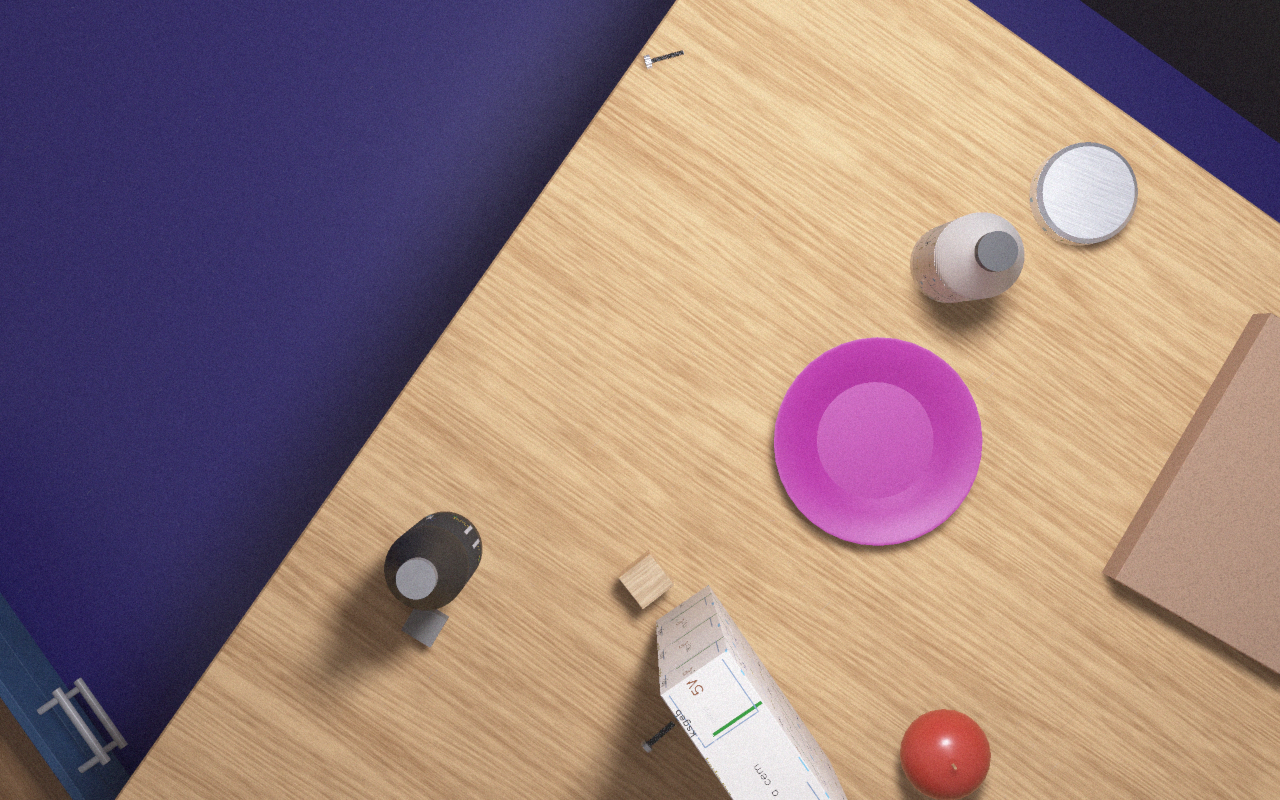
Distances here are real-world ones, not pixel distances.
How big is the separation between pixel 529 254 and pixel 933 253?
13.61 inches

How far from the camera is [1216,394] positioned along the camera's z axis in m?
1.40

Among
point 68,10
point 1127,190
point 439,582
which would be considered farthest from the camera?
point 68,10

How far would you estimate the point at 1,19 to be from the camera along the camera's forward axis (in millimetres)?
2083

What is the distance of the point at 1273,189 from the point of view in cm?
209.1

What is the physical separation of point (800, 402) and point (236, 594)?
0.99 metres

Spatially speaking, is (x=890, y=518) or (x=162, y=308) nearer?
(x=890, y=518)

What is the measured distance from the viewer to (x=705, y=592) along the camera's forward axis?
139.9 centimetres

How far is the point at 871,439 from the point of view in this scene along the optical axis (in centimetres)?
141.9

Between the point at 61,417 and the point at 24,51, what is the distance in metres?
0.46

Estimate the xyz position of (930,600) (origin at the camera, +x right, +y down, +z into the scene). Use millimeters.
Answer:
(251, 173, 1427)

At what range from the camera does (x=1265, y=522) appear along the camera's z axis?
138.2 cm

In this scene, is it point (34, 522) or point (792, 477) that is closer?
point (792, 477)

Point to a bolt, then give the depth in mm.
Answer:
(656, 737), 1424 mm

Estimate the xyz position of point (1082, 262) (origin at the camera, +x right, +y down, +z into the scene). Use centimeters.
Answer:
(38.0, -11.8, 141.8)

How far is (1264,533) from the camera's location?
4.536 feet

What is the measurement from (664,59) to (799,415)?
32.4 centimetres

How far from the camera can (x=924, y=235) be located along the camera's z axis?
1.40 m
